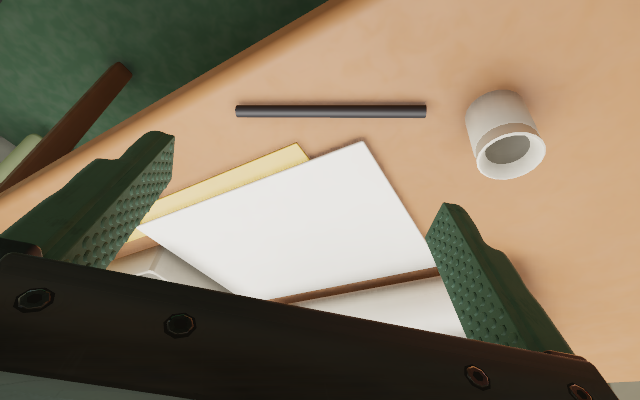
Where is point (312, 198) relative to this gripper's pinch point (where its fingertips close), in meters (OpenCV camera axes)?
(-0.005, 0.002, 0.291)

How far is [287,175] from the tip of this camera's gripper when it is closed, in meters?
0.268

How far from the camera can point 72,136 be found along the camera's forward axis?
96.2 centimetres

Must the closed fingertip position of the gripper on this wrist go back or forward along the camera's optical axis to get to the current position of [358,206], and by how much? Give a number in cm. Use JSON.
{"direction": "forward", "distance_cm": 29.5}

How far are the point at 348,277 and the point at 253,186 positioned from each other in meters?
0.235

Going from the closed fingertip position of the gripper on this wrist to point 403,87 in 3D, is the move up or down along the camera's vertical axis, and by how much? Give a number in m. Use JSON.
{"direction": "up", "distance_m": 0.097}

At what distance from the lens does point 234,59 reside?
35.3 cm

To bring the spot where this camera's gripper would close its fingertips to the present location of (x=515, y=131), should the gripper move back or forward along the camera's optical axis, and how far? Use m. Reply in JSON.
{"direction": "forward", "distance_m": 0.132}

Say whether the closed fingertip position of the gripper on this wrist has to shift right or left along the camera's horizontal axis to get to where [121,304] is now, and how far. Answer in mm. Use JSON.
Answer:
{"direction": "left", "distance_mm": 27}

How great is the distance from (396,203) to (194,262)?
0.342m

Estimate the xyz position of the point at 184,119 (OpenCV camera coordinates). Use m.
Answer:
(-0.141, -0.084, 0.382)

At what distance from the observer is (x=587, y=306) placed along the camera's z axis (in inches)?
23.03

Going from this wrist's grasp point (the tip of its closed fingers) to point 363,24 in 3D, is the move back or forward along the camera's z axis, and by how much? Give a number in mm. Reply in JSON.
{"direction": "forward", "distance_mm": 140}

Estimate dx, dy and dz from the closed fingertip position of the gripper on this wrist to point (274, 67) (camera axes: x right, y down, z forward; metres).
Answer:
(-0.037, -0.114, 0.176)

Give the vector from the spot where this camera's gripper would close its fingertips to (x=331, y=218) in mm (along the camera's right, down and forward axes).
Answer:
(19, 28, 317)

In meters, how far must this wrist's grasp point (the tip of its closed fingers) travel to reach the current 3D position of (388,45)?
0.204

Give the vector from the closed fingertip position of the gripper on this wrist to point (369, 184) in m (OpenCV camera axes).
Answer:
(0.060, -0.014, 0.264)

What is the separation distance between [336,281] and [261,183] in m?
0.242

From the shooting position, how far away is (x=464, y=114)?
1.133ft

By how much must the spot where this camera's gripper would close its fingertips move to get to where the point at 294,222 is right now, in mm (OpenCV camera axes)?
(-29, 34, 331)
